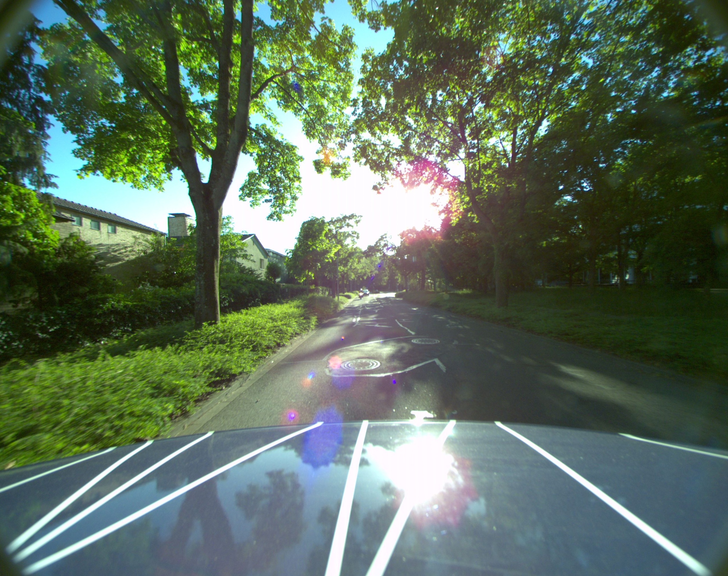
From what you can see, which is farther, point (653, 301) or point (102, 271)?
point (653, 301)

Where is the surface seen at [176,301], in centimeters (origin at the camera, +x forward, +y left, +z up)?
(1032, 746, -53)

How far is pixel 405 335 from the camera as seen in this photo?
986 cm

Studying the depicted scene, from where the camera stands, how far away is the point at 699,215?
29.6 feet

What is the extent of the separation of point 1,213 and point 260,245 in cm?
2767

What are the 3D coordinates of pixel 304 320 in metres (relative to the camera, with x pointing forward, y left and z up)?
(10.09, 2.31, -1.26)

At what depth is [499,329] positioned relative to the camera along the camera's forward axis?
32.5 ft

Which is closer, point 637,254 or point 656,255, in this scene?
point 656,255

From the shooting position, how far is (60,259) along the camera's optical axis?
757 centimetres

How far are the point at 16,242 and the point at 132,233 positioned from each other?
13.6 m

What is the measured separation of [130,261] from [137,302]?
9.14 metres

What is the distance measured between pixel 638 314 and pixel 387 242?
3793 centimetres

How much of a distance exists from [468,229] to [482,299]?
772cm

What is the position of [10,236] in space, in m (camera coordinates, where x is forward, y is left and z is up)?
(5.64, 7.62, 1.11)

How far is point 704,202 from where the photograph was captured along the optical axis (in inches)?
342

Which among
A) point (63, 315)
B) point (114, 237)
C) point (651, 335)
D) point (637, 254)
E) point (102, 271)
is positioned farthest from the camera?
point (637, 254)

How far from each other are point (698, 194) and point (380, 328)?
12.8m

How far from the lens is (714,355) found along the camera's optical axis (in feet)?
13.5

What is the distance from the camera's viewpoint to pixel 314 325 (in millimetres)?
10271

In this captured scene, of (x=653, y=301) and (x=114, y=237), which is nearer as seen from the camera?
(x=653, y=301)

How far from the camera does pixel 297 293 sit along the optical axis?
94.2 ft

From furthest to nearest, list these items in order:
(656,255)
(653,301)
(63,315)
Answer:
(653,301) > (656,255) > (63,315)

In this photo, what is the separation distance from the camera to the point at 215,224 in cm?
621
